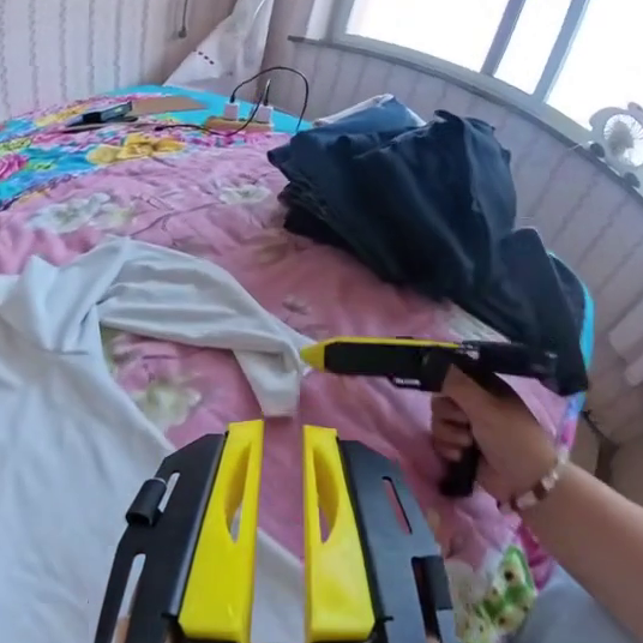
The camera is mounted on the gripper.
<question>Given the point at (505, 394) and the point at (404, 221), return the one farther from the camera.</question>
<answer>point at (404, 221)</answer>
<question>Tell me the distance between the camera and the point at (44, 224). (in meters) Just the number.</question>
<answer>0.46</answer>
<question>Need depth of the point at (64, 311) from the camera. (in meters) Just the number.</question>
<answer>0.32</answer>
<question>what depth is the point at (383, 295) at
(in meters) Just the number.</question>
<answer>0.49</answer>
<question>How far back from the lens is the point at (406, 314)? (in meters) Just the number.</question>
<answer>0.47</answer>
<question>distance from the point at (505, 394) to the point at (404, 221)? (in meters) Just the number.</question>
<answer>0.30</answer>
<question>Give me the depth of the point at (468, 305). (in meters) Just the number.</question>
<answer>0.53</answer>
